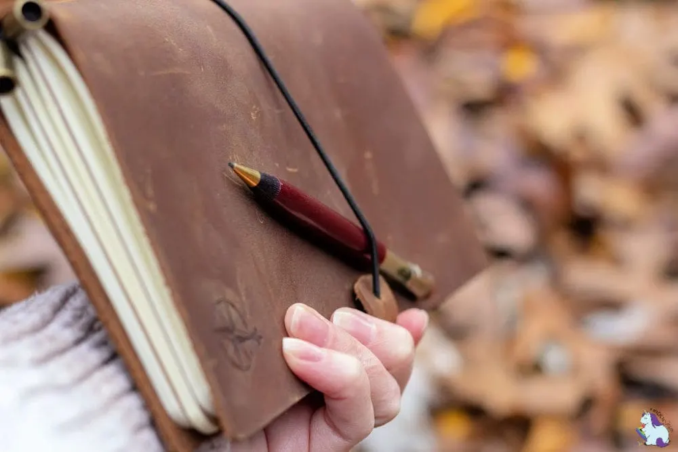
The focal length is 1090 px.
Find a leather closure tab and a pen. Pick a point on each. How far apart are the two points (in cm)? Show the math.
Leather closure tab: pixel (375, 303), depth ≈ 35.9 cm
Pen: pixel (334, 228), depth ≈ 34.0 cm
Gap across the image ≈ 2.8 cm
Depth gap = 35.9 − 34.0 = 1.9 cm
Total distance = √(gap across the image² + depth gap²) = √(2.8² + 1.9²) = 3.4 cm
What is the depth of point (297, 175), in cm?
34.9
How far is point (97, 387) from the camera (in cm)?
31.0
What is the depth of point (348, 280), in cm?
35.5
